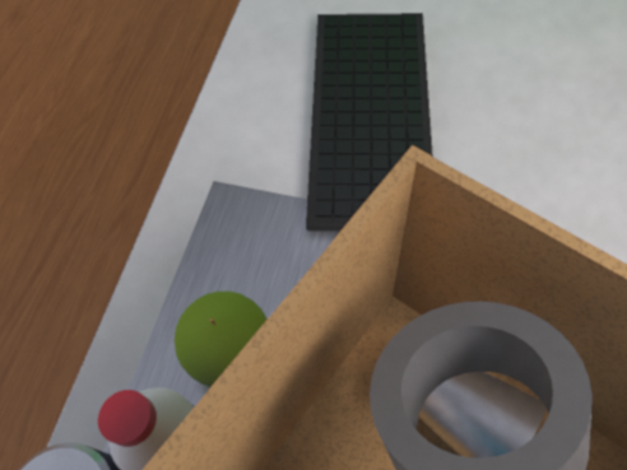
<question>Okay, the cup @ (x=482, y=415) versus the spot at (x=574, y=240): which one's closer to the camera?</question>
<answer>The spot at (x=574, y=240).</answer>
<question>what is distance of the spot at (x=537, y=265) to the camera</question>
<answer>~0.344 meters.</answer>
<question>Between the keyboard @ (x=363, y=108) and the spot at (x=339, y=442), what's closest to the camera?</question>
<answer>The spot at (x=339, y=442).</answer>
